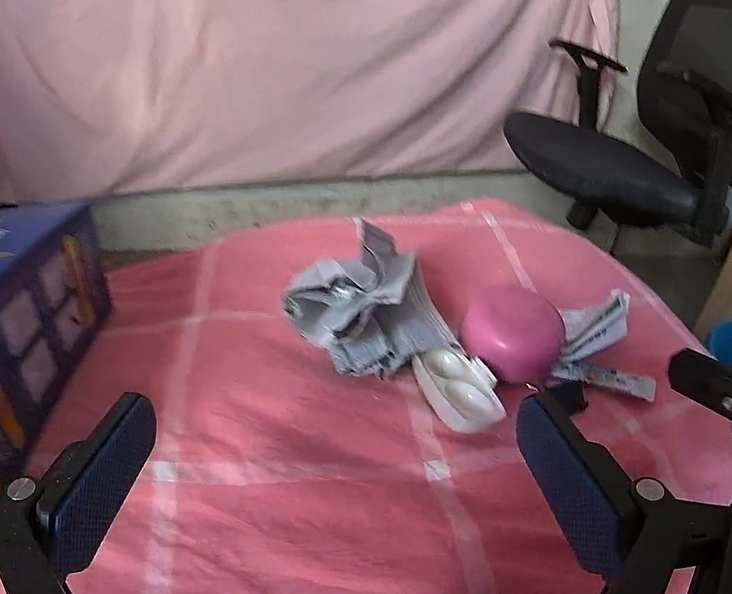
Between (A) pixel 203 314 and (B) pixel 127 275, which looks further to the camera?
(B) pixel 127 275

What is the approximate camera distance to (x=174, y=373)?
0.593 ft

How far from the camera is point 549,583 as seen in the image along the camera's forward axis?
11.4 centimetres

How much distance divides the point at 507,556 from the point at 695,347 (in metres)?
0.206

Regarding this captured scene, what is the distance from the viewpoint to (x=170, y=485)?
5.23 inches

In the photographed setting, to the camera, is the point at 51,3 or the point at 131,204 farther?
the point at 131,204

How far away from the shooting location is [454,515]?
0.452 feet

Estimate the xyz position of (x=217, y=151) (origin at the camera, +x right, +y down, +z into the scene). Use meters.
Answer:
(-0.372, -0.367, 1.000)

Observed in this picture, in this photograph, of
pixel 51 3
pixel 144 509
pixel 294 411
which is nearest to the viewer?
pixel 144 509

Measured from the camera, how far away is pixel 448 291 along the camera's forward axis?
0.256 metres

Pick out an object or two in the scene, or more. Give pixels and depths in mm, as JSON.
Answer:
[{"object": "pink sheet", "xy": [274, 12], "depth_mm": 835}, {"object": "worktop", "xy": [260, 502], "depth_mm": 133}, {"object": "black chair", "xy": [681, 138], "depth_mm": 770}, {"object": "pink round case", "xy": [512, 334], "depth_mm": 195}]

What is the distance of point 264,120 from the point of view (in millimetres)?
979

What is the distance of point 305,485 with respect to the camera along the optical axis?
142 mm

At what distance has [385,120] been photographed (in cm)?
102.4

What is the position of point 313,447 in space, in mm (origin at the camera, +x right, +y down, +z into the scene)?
(-19, 57, 156)

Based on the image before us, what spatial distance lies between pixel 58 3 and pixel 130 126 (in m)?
0.404

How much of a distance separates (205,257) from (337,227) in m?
0.093

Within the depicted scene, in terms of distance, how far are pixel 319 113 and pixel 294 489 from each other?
39.56 inches
